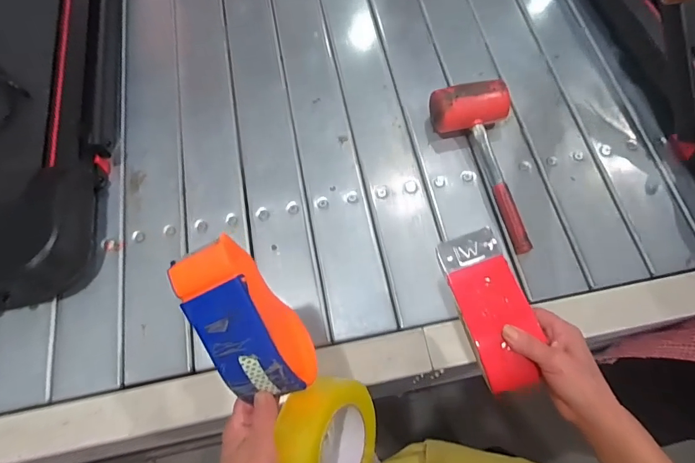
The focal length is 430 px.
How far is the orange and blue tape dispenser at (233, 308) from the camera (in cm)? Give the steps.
Edge pixels: (202, 248), (288, 394)
Physical size ≈ 15.3 cm
Apparent size = √((288 - 202)² + (394 - 248)²) = 169 px
Depth = focal length · physical size / apparent size = 430 · 15.3 / 169 = 38.9 cm
